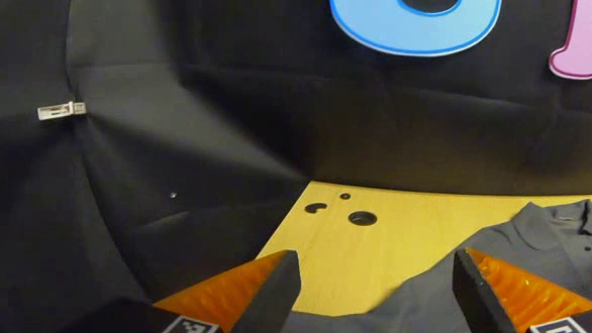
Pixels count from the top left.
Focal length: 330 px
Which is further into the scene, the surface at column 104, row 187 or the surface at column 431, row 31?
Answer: surface at column 104, row 187
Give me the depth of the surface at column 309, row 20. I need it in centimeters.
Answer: 47.8
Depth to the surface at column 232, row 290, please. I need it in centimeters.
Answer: 12.0
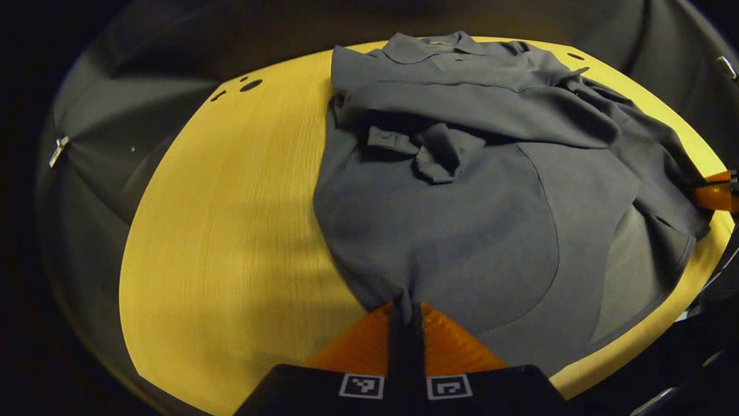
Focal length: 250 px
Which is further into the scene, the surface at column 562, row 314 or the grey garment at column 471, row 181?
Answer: grey garment at column 471, row 181
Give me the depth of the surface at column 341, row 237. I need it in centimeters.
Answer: 16.9
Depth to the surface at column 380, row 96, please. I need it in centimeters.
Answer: 19.5
